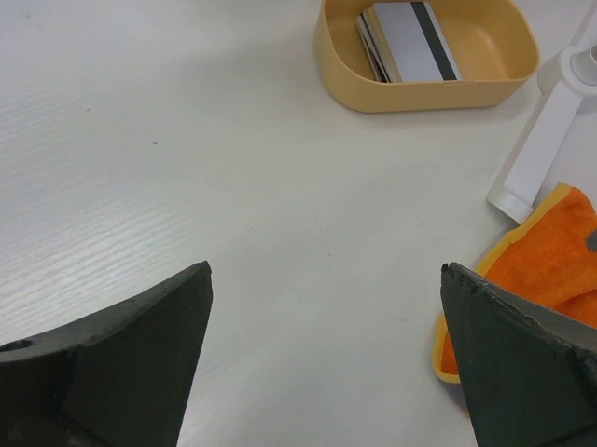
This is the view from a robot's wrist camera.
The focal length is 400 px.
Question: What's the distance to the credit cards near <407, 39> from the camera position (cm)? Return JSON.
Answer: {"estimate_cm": 31.9}

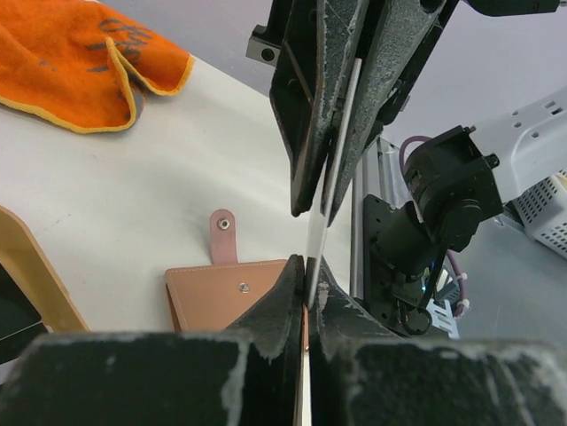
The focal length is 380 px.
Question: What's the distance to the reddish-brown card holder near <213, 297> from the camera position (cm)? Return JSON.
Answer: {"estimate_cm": 26.8}

